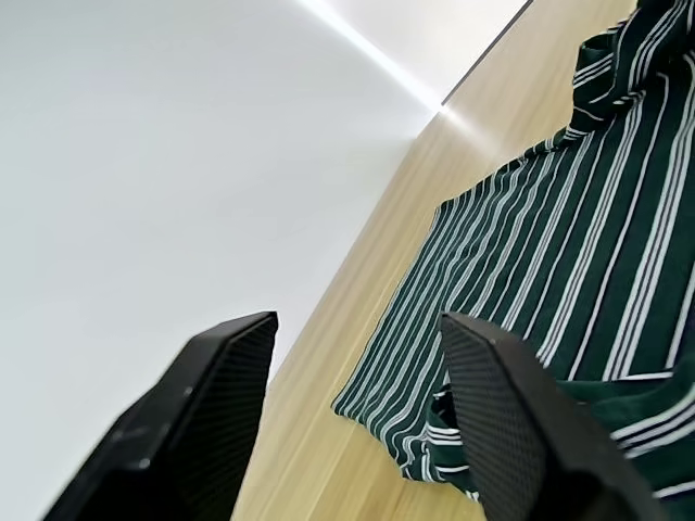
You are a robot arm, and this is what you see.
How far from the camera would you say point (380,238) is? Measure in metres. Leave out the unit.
0.626
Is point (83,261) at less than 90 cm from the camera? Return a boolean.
true
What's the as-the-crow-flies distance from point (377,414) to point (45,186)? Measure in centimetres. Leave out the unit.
69.7
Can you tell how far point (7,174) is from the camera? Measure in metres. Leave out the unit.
0.557
